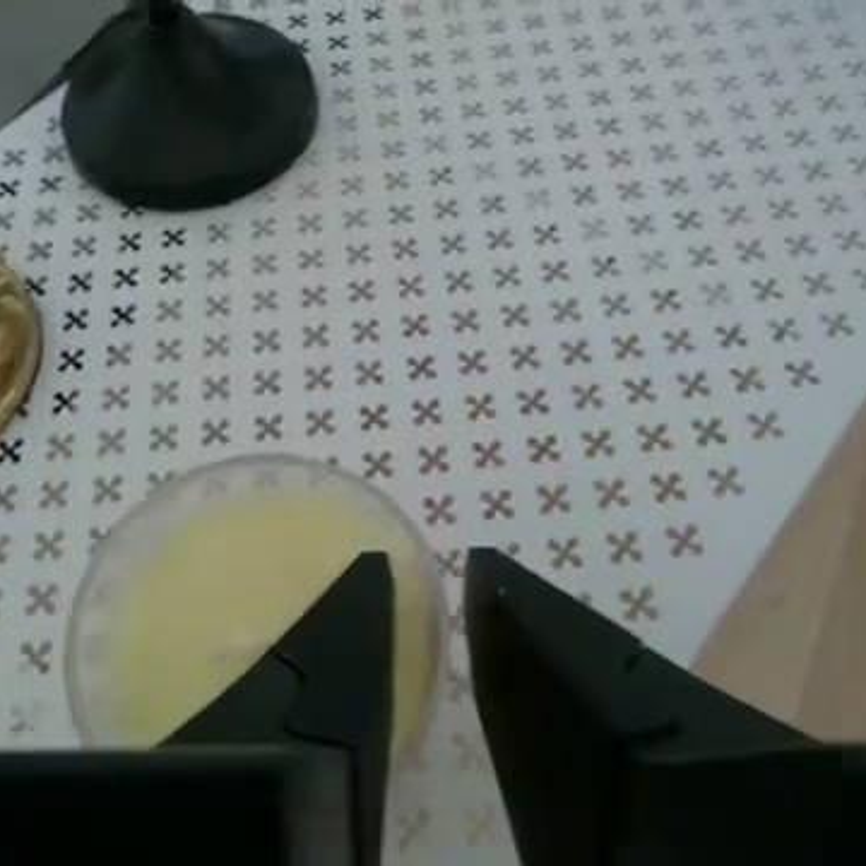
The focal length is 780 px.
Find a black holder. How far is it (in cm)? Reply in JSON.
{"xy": [188, 97], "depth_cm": 18.9}
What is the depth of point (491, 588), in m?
0.091
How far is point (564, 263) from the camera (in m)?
0.179
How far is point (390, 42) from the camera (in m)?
0.220
